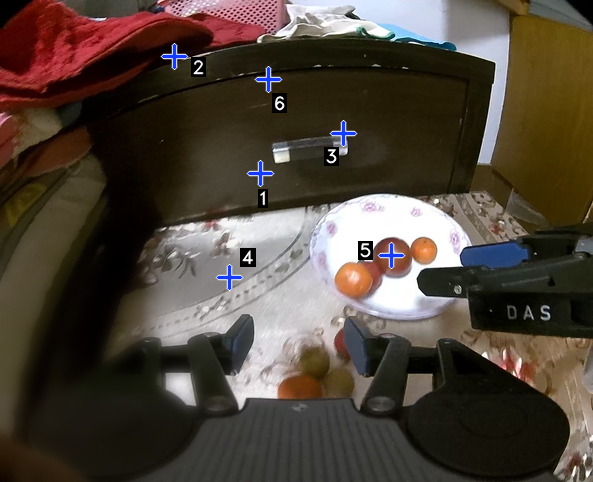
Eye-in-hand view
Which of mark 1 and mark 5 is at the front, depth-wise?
mark 5

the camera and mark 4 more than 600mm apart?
nope

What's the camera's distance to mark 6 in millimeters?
approximately 253mm

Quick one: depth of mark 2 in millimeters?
approximately 224mm

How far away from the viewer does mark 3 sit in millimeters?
approximately 309mm

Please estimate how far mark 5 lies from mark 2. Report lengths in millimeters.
approximately 320mm

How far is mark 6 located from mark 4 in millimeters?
approximately 225mm

